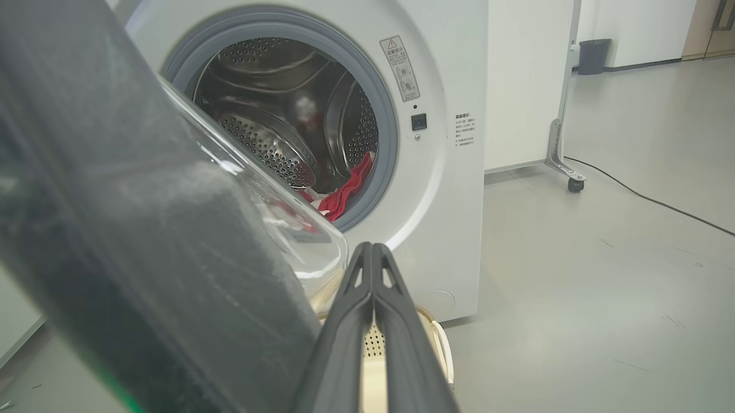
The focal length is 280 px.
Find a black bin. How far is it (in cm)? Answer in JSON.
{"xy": [593, 47], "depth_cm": 245.9}
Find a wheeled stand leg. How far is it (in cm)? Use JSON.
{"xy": [575, 185], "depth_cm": 102.8}
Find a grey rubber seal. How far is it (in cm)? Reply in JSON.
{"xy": [243, 23], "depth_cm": 31.5}
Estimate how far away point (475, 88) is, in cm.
36.4
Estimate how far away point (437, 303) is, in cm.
57.8
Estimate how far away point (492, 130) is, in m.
1.038
